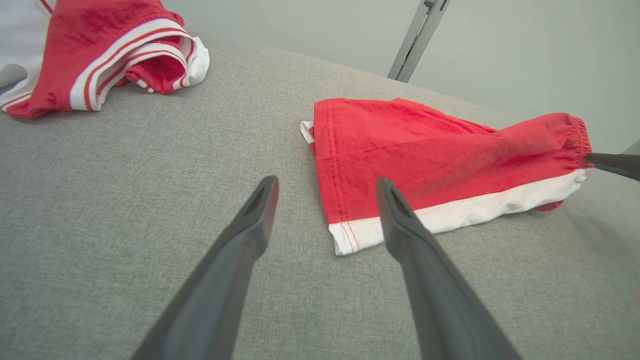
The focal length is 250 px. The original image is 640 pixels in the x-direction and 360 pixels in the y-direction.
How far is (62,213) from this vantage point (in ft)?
0.492

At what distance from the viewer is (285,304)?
6.01 inches

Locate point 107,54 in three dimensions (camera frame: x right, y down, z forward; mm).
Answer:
(-192, -107, 213)

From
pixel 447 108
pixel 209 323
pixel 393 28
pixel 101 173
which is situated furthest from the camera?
pixel 393 28

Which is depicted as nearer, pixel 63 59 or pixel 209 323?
pixel 209 323

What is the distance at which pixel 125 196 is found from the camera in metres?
0.167

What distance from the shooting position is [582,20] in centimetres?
64.5

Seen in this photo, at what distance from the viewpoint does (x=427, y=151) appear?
202mm

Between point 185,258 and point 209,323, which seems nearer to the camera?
point 209,323

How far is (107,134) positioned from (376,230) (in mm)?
232

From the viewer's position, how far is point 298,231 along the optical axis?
7.17 inches

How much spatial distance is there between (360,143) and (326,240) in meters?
0.084

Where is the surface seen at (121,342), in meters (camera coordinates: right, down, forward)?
(-0.106, 0.091, 0.124)

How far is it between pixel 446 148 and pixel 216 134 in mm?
203

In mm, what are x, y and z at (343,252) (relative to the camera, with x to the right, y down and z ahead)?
(17, 57, 174)

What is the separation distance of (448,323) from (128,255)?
174 millimetres

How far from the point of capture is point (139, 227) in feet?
0.515

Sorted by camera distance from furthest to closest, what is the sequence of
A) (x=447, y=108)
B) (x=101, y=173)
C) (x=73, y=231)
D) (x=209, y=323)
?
(x=447, y=108), (x=101, y=173), (x=73, y=231), (x=209, y=323)

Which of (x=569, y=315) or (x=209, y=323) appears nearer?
(x=209, y=323)

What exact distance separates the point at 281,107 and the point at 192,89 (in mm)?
97

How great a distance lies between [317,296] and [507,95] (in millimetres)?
993

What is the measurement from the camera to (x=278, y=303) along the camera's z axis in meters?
0.152

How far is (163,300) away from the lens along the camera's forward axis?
5.46 inches
